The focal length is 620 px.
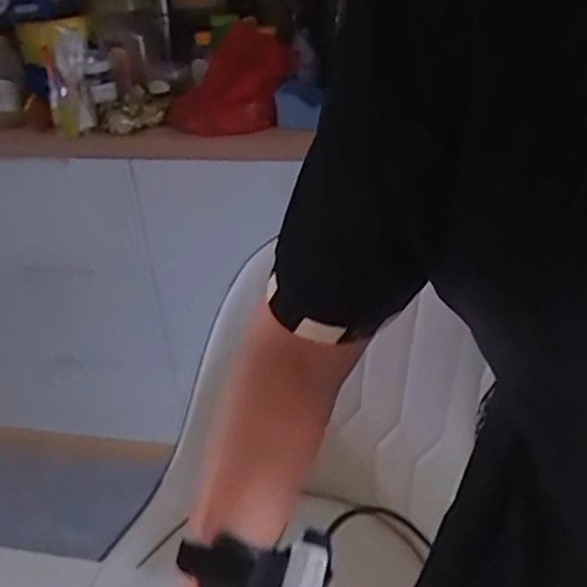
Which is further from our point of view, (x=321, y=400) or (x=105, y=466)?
(x=105, y=466)

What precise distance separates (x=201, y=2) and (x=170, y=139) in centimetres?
28.8

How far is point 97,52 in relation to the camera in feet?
4.255

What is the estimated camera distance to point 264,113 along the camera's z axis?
47.77 inches

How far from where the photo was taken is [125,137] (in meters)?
1.217

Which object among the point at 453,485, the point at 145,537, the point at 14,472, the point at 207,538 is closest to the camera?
the point at 207,538

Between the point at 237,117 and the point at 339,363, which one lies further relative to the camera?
the point at 237,117

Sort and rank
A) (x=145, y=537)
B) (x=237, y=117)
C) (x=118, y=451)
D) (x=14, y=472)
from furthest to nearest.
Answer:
1. (x=118, y=451)
2. (x=14, y=472)
3. (x=237, y=117)
4. (x=145, y=537)

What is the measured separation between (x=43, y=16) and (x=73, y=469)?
114.7cm

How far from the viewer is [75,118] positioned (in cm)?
120.5

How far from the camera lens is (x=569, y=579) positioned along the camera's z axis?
502mm

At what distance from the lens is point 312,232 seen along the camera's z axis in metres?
0.370

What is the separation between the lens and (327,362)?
0.426m

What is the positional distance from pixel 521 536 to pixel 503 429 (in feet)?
0.325

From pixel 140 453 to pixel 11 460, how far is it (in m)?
0.355

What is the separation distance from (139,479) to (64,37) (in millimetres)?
1209

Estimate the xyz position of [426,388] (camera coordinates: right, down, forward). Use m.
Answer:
(0.174, 0.124, 0.818)

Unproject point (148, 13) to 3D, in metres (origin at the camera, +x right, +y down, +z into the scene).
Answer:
(-0.304, -0.586, 1.306)

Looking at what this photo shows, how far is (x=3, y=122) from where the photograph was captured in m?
1.300

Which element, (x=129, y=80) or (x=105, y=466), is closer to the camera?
(x=129, y=80)

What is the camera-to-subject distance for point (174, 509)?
0.933 metres

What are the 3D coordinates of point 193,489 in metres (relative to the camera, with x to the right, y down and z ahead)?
(-0.153, 0.300, 0.953)

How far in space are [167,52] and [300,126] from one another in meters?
0.394
